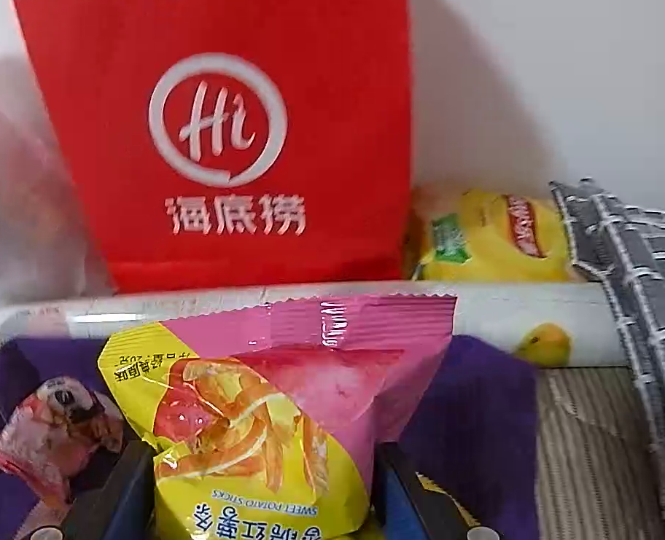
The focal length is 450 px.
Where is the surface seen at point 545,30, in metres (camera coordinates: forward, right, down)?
(0.298, 0.179, -0.199)

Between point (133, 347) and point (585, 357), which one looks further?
point (585, 357)

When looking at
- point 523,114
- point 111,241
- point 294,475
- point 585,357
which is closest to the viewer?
point 294,475

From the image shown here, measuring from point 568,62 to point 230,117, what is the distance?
11.08 inches

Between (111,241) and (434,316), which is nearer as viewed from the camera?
(434,316)

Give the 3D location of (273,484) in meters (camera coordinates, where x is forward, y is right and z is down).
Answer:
(0.088, -0.012, 0.046)

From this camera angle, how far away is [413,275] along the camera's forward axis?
31.8cm

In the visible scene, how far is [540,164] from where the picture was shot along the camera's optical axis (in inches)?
14.58

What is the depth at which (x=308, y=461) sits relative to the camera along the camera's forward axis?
0.295 feet

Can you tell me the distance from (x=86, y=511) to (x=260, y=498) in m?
0.038

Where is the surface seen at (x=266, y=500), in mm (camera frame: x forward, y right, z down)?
(87, -13, 49)

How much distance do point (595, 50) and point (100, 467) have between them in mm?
481

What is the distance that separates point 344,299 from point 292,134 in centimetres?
16.0

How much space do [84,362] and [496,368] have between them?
266 millimetres

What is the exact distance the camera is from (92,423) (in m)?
0.217

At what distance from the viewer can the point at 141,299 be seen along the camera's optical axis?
0.918 feet

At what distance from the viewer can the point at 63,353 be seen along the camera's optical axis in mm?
268

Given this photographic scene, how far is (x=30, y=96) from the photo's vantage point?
31.9cm

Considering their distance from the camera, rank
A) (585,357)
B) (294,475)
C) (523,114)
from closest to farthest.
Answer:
(294,475), (585,357), (523,114)

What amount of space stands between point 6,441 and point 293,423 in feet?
0.641

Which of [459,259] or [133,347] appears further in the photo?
[459,259]

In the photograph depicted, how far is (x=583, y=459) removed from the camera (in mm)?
229

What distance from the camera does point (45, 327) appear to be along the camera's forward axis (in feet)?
0.894
